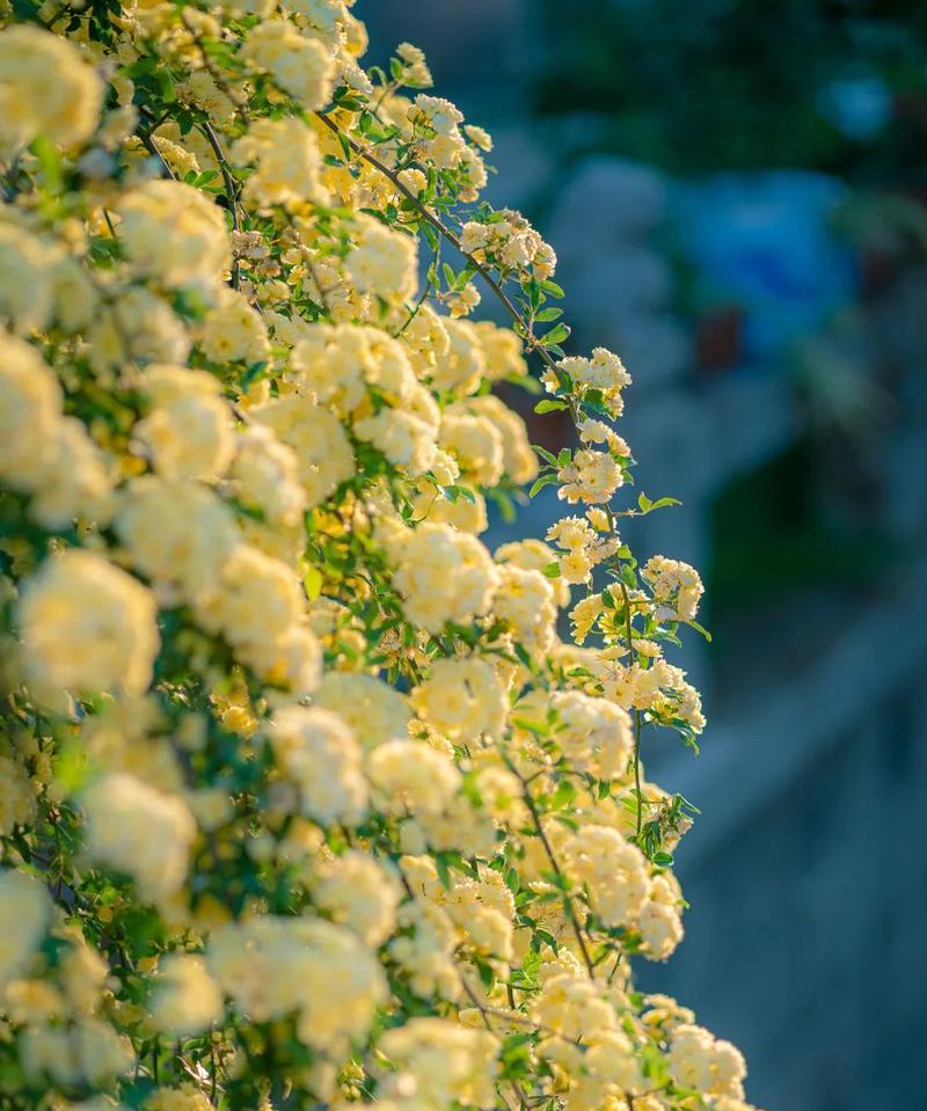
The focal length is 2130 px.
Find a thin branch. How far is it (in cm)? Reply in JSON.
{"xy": [447, 235], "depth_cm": 135.4}
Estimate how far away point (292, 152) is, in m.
1.221
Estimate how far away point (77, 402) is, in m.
1.154
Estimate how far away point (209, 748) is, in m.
1.159
